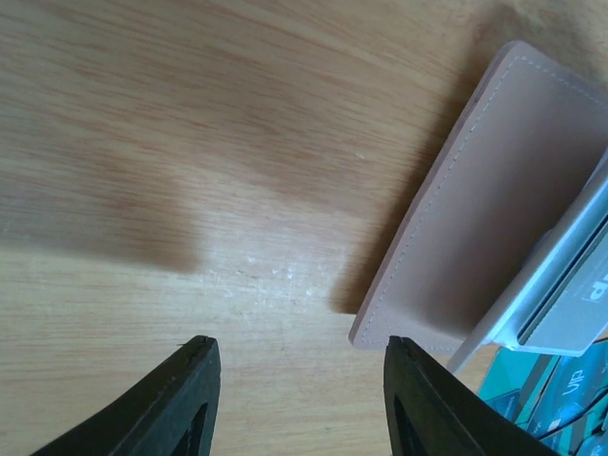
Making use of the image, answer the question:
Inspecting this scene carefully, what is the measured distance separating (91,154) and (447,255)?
11.5cm

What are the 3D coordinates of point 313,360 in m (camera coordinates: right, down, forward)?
(0.004, 0.051, 0.146)

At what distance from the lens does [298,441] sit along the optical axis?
0.559 feet

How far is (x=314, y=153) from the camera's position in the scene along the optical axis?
4.11 inches

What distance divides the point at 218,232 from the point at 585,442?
337 mm

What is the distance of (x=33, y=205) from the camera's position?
0.283 ft

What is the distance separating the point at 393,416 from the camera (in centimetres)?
9.1

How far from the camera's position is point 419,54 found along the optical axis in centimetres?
10.1

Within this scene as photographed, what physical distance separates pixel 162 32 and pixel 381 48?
2.10 inches

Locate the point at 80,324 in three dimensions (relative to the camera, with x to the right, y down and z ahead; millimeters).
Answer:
(-63, 27, 105)

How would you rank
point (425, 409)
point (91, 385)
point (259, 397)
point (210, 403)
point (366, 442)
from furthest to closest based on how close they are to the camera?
point (366, 442) → point (259, 397) → point (91, 385) → point (210, 403) → point (425, 409)

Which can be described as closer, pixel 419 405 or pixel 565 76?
pixel 419 405

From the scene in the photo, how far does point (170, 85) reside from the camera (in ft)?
0.276

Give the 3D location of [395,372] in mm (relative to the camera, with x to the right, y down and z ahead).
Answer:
(22, 35, 91)

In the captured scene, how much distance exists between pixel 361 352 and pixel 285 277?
5.6 cm

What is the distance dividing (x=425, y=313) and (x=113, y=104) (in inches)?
4.90

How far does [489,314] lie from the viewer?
147mm

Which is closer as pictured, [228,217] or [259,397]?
[228,217]

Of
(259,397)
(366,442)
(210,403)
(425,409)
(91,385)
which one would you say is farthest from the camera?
(366,442)

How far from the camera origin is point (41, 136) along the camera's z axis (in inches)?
3.16

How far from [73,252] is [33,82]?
4.1cm

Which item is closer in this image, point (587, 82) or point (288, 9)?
point (288, 9)

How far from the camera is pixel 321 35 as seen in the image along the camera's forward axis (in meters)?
0.090
